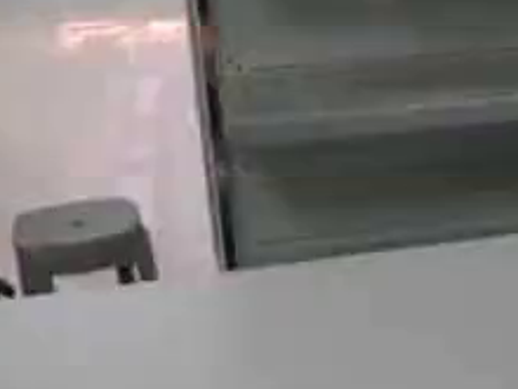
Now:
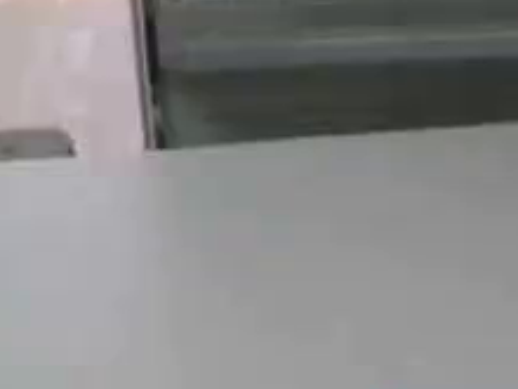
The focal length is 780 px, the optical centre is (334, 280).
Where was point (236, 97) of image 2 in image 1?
[301, 161]
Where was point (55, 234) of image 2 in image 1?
out of view
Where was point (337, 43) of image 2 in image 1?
[404, 109]
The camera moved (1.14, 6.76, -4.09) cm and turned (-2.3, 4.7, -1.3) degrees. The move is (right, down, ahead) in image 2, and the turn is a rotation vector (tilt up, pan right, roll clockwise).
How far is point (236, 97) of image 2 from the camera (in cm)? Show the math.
Match in image 1: (301, 161)
Lens distortion: small
With the camera's turn undone = (301, 161) rotated by (2.3, -4.7, 1.3) degrees = (239, 126)
Parallax in y = 126 - 97 = 29 px
Pixels from centre = 126 - 280 = -154 px
Depth = (focal length * move down - pixels from centre * move ahead) / parallax = (780 * 6.76 - (-154) * (-4.09)) / 29 = (5272.8 - 629.86) / 29 = 4642.94 / 29 = 160.1 cm
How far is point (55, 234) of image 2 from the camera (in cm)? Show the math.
Match in image 1: out of view, so can't triangulate
Depth ~ 44.6 cm
